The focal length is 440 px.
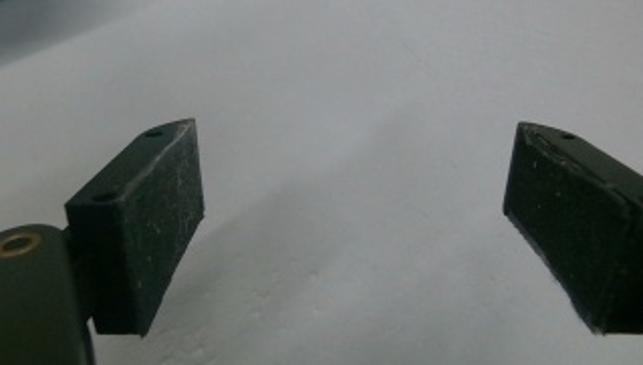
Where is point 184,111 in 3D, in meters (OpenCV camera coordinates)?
(-0.046, -0.024, 0.146)

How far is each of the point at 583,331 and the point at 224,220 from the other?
115mm

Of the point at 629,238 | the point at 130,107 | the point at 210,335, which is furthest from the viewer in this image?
the point at 130,107

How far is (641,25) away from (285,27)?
16.5 cm

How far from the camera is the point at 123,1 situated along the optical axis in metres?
0.160

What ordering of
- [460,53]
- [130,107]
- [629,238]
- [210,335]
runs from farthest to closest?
[460,53]
[130,107]
[210,335]
[629,238]

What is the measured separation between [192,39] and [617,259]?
14.4 centimetres

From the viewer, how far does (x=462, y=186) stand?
0.149 metres

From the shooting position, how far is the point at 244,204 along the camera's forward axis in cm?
13.6

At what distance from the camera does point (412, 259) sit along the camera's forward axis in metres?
0.137

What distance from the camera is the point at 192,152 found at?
10.3 centimetres

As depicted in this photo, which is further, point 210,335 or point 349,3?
point 349,3

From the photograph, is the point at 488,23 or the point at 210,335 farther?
the point at 488,23

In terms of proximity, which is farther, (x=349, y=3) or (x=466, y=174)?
(x=349, y=3)

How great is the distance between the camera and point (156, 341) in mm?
118

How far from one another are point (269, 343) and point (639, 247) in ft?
0.295

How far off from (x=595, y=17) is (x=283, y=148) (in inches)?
6.22

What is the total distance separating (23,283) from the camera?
0.063m

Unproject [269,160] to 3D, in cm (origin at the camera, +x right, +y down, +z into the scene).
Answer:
(-1.7, -0.7, 14.3)

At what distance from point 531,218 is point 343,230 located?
5.7cm

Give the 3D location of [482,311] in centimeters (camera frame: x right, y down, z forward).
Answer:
(4.9, 3.9, 13.3)

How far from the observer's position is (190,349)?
0.389 ft

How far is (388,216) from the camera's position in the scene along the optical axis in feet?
0.462
